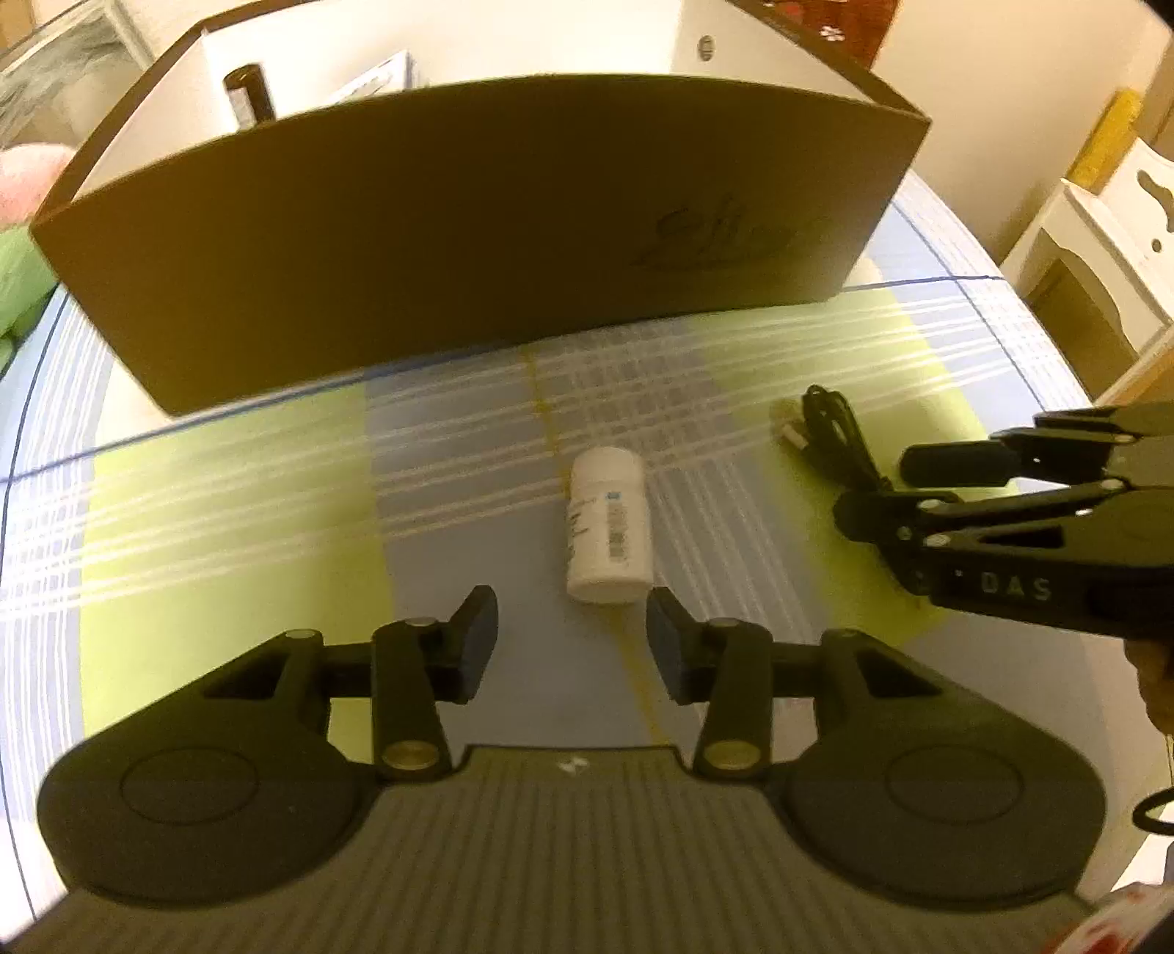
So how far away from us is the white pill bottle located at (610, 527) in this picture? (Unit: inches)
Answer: 7 in.
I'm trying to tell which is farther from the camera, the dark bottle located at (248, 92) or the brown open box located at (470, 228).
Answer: The dark bottle.
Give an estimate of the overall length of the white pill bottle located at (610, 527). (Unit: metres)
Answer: 0.05 m.
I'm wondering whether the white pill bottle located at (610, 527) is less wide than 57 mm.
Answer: Yes.
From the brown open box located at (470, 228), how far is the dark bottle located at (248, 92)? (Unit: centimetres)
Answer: 19 cm.
